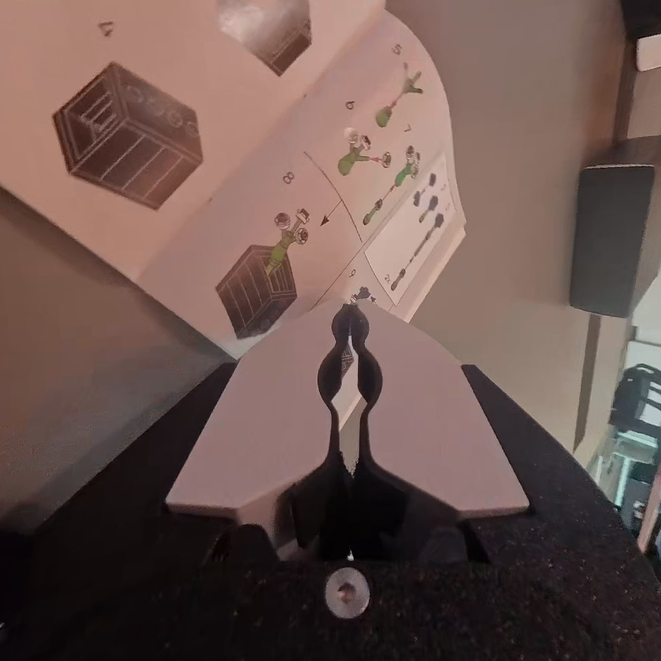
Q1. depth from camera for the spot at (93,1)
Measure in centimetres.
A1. Approximately 8.2 centimetres

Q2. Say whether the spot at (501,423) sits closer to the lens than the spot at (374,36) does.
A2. Yep

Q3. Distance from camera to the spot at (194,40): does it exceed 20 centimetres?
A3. Nope

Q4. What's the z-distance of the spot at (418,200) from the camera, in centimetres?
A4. Approximately 15.6 centimetres

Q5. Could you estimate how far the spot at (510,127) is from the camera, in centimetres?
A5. Approximately 19.9 centimetres

